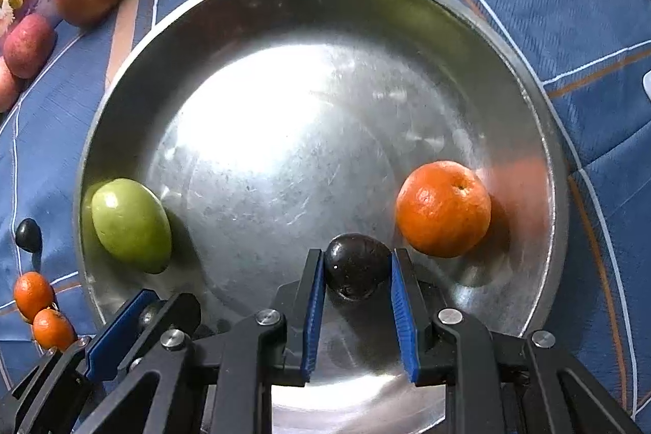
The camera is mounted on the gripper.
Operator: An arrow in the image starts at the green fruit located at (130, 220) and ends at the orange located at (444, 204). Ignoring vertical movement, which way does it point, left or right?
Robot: right
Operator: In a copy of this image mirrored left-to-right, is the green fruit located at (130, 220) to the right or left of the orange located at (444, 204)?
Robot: right
